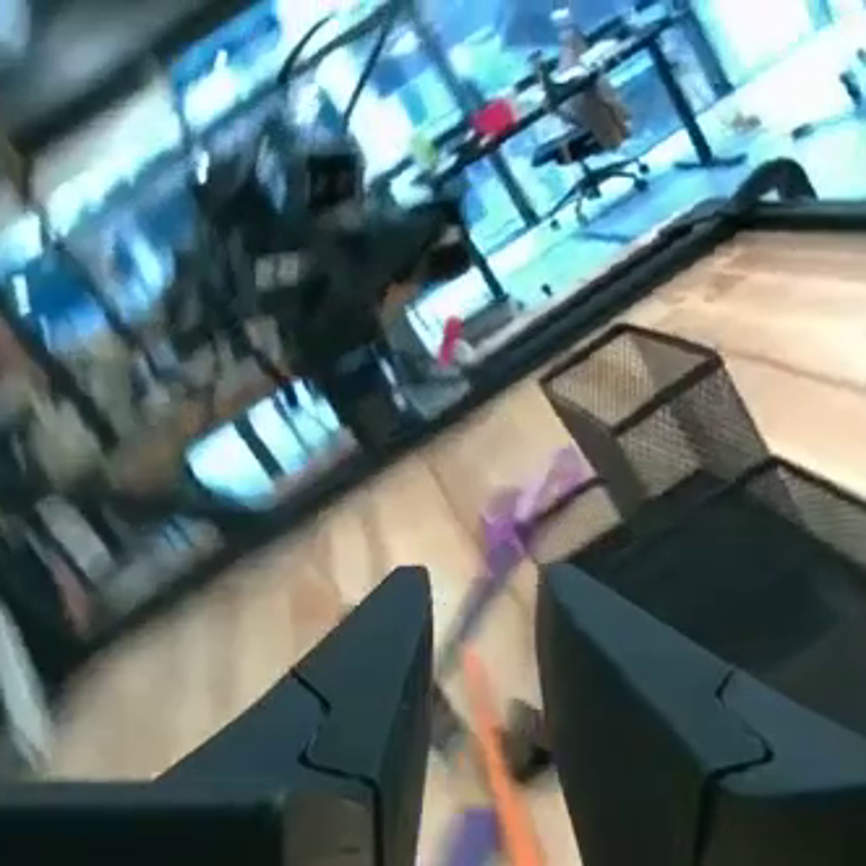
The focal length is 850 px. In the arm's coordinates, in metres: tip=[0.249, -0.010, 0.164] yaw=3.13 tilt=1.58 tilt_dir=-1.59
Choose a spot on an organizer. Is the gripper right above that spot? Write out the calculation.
Organizer: pixel (765, 575)
Spot straight below the gripper: below the picture
Error right in the picture ≈ 0.041 m
Error up in the picture ≈ 0.222 m
Picture right, in the arm's axes = (cos(yaw), sin(yaw)) = (cos(3.13), sin(3.13)) = (-1.000, 0.012)
Picture up, in the arm's axes = (-sin(yaw), cos(yaw)) = (-0.012, -1.000)
Move = error right × picture right + error up × picture up = 0.041 × (-1.000, 0.012) + 0.222 × (-0.012, -1.000) = (-0.044, -0.222) m
New position = tip + move = (0.249, -0.010) + (-0.044, -0.222) = (0.205, -0.232) m
Length of the move = √((-0.044)² + (-0.222)²) = 0.226 m
Lined up (within 0.02 m)? 0.226 ≥ 0.02, so no
